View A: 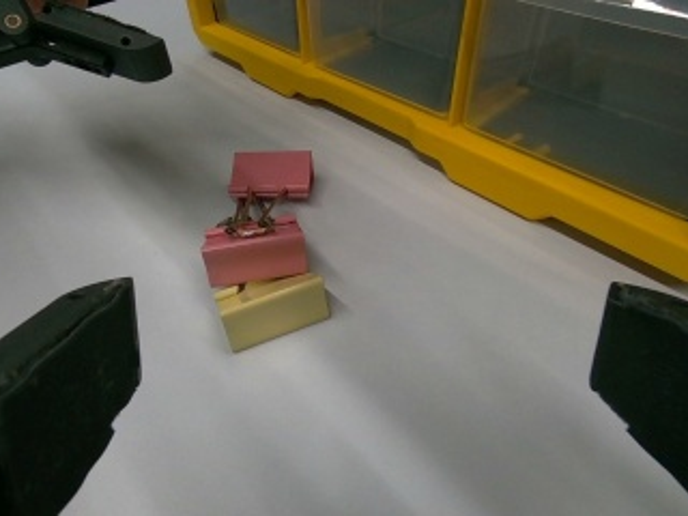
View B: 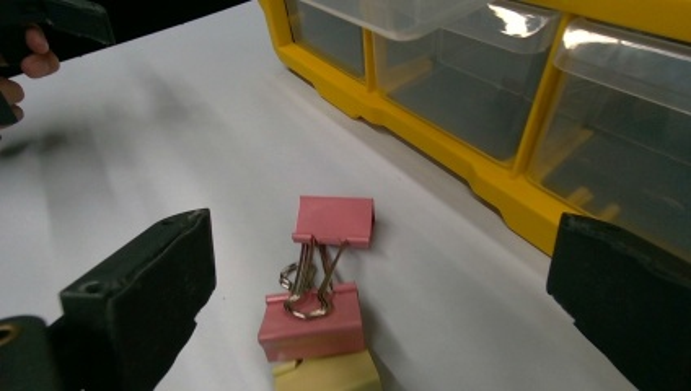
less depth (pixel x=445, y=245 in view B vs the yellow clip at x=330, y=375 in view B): The yellow clip at x=330, y=375 in view B
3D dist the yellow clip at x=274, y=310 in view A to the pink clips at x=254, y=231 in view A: 0.036 m
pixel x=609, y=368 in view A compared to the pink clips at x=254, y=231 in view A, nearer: Pixel x=609, y=368 in view A
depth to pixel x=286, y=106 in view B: 0.304 m
